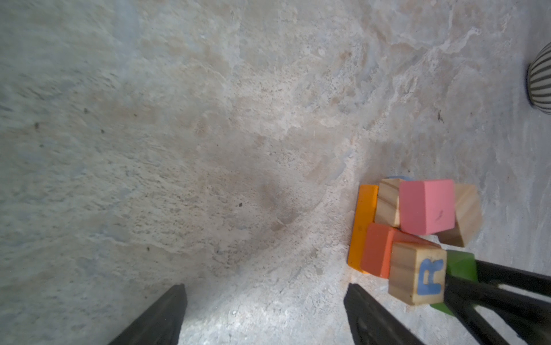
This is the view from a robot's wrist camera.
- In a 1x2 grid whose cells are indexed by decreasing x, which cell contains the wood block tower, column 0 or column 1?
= column 0
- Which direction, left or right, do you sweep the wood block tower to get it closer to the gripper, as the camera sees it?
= left
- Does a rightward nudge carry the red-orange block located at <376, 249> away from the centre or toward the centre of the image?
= away from the centre
